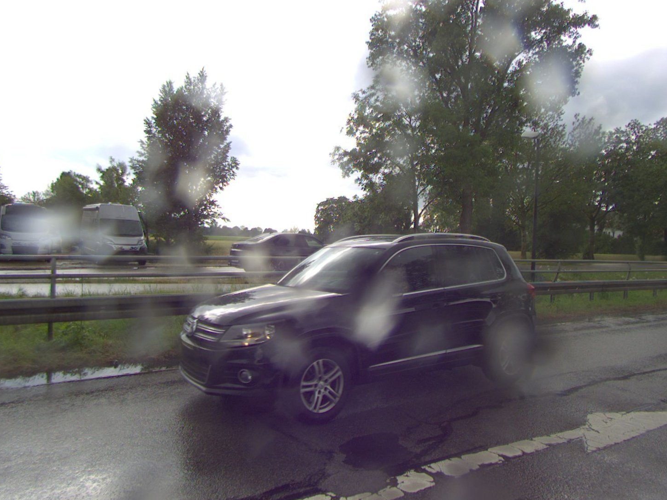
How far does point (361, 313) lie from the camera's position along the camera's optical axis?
14.2 feet

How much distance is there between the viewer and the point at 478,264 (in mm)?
5616

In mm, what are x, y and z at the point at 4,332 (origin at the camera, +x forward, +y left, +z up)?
(6559, 5003, -1197)

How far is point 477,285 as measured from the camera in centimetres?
518

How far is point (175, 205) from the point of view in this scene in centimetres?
3153

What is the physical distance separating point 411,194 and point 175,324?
26229 mm

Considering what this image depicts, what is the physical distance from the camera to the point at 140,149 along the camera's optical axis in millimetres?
33214

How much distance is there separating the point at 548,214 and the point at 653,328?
3906 cm

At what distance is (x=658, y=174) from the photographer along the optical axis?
38.0m

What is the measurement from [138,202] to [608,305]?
110 feet

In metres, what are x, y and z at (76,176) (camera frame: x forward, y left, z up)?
(30.23, 17.82, 4.90)

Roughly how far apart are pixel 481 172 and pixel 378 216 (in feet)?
32.2

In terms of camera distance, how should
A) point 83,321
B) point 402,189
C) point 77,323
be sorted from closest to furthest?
point 77,323
point 83,321
point 402,189

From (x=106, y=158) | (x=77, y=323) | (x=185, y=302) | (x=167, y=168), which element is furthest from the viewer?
(x=106, y=158)

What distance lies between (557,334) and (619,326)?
4.55m

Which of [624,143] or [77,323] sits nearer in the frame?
[77,323]

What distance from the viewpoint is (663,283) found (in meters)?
18.7

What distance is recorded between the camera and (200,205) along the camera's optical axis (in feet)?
102

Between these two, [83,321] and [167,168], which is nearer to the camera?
[83,321]

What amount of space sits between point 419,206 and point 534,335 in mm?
27651

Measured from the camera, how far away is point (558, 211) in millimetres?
45950

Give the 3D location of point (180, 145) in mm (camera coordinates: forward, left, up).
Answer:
(31000, 10726, 7003)

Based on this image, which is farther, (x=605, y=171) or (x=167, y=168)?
(x=605, y=171)
